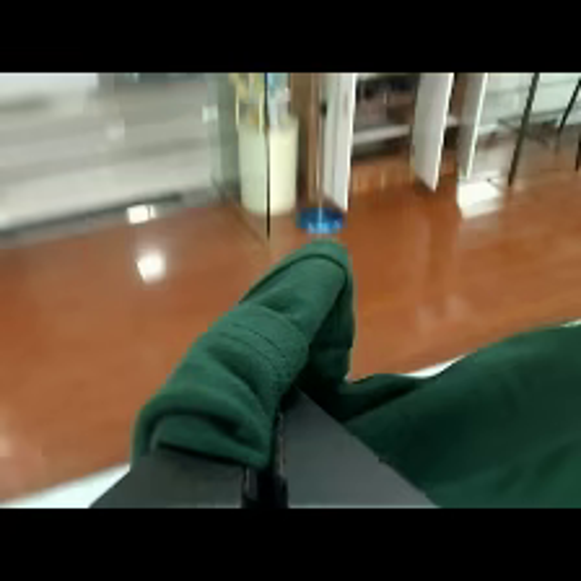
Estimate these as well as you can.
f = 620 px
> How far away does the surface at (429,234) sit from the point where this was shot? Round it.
136 cm
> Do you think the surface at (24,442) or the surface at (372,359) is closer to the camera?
The surface at (24,442)
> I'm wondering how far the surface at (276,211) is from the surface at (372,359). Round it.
56 cm
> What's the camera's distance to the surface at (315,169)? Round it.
149 cm
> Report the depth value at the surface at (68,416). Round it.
92 cm
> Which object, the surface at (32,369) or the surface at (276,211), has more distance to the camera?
The surface at (276,211)
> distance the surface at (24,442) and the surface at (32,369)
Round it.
16 cm
